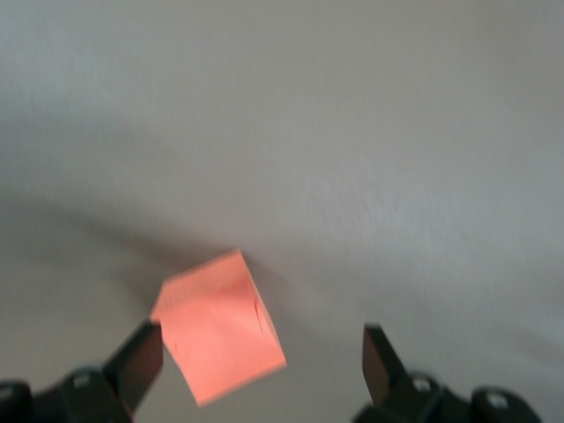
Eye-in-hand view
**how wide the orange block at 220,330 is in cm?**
5.9 cm.

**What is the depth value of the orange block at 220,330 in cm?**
19.3 cm.

